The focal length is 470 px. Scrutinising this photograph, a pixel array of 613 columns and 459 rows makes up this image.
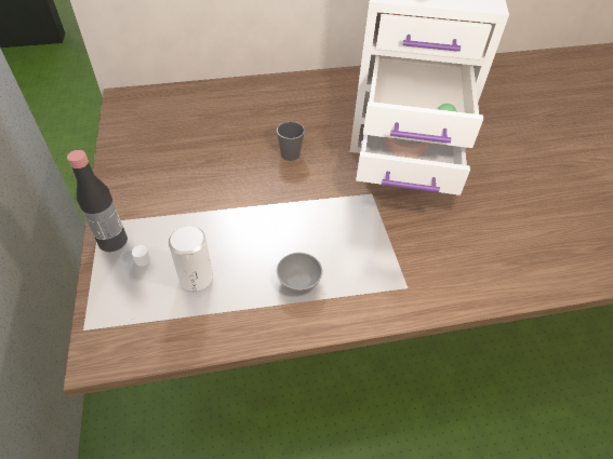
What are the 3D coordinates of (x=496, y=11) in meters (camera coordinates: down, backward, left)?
(-0.412, -0.902, -0.359)

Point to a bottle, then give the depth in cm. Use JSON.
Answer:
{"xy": [97, 204], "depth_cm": 86.2}

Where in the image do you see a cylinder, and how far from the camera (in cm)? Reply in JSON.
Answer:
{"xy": [141, 255], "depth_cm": 92.0}

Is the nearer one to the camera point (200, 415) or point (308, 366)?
point (200, 415)

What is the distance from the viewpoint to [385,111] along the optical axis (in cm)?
88.0

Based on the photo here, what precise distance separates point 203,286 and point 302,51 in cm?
82.6

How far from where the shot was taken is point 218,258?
95.9cm

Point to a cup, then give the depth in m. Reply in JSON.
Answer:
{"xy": [290, 145], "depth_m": 1.120}

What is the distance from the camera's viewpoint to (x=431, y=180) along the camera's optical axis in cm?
92.4

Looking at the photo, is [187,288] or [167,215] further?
[167,215]

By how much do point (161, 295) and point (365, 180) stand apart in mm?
461

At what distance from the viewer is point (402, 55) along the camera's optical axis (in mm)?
985

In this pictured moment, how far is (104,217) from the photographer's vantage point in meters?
0.890

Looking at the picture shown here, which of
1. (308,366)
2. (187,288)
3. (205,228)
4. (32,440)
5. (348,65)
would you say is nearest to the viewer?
(187,288)

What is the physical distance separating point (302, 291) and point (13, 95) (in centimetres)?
100.3

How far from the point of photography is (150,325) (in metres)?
0.854

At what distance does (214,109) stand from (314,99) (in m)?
0.281

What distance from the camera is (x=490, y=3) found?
92.4cm

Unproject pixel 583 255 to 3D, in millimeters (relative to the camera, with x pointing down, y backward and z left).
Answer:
(54, -999, -572)

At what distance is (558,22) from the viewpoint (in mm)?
1505
